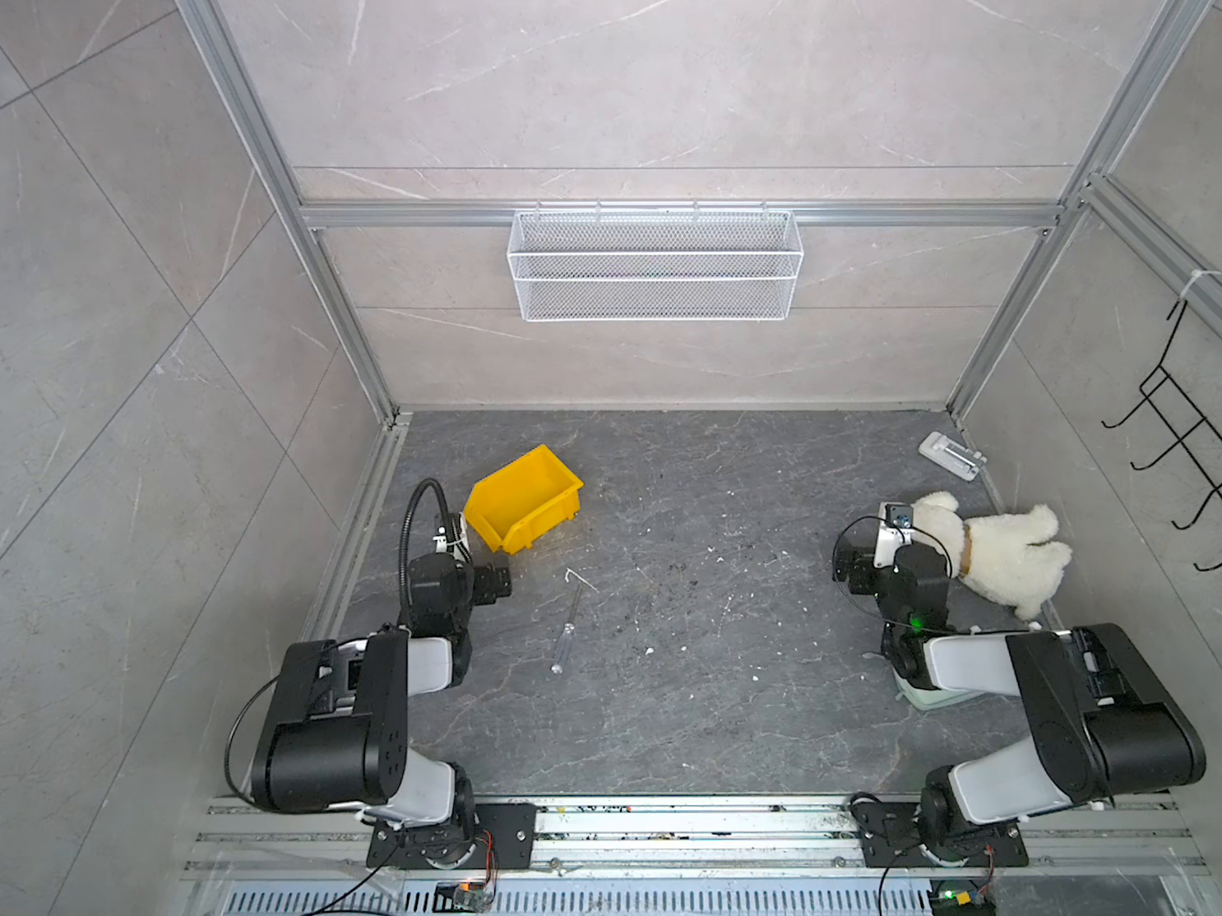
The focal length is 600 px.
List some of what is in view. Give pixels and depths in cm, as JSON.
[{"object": "white wire mesh basket", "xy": [599, 271], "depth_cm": 102.9}]
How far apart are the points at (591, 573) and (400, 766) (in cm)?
52.7
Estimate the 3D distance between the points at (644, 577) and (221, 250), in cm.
75.9
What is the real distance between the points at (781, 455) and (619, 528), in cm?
35.0
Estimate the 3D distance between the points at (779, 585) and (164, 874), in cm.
88.1
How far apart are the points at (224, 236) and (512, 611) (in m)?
0.661
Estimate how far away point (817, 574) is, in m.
0.993
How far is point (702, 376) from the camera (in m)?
1.209
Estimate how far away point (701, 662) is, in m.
0.896
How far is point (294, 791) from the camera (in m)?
0.435
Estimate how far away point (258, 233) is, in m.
0.875
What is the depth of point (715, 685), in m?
0.876
